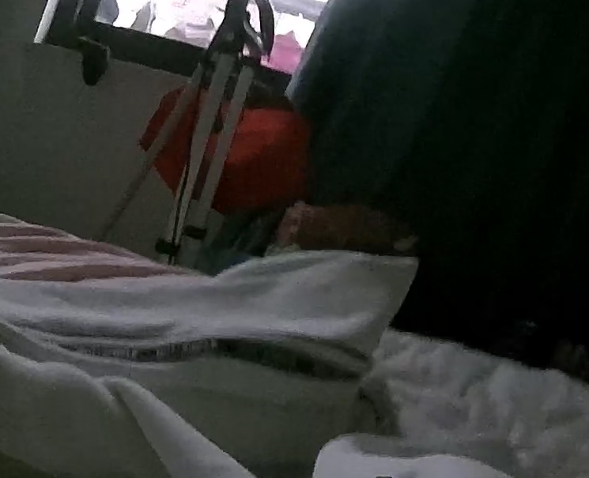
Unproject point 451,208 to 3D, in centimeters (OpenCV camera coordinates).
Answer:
(43.4, -9.0, 163.1)

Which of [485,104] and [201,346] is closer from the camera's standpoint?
[201,346]

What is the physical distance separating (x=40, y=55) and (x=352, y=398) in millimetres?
1594

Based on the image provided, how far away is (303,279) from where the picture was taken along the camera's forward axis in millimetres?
499

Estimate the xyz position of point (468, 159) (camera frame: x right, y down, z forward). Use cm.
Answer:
(47.8, -23.4, 161.6)

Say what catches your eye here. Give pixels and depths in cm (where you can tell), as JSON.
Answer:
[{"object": "white garment", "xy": [18, 434]}, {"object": "red cloth", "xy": [247, 157], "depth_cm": 132.0}, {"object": "dark curtain", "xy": [572, 78], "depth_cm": 159.8}, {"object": "tripod", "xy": [208, 118], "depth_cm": 114.4}]

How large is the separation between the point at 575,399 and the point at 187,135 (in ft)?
3.136

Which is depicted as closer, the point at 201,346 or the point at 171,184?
the point at 201,346

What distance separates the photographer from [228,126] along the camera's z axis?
125.9 cm

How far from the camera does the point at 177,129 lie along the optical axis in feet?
4.215

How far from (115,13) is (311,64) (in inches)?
28.43

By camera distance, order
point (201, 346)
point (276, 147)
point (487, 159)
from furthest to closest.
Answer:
point (487, 159) → point (276, 147) → point (201, 346)

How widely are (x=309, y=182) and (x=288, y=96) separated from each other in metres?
0.235

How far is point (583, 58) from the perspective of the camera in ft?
5.245

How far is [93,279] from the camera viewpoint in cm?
57.8

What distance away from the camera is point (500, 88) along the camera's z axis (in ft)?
5.208

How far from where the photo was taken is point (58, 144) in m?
1.642

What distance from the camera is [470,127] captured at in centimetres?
160.1
